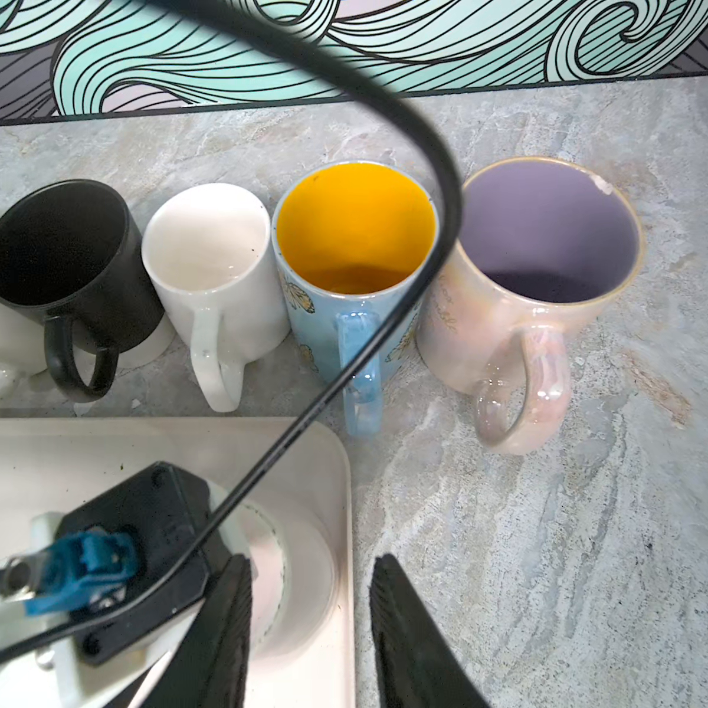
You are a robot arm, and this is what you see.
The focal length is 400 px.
<question>Which lateral side of the black mug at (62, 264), as seen in the photo, are the fingertips on?</question>
<answer>Right</answer>
<question>The gripper should steer clear of the black mug. Does that mean moving down or up in the image?</question>
<answer>Down</answer>
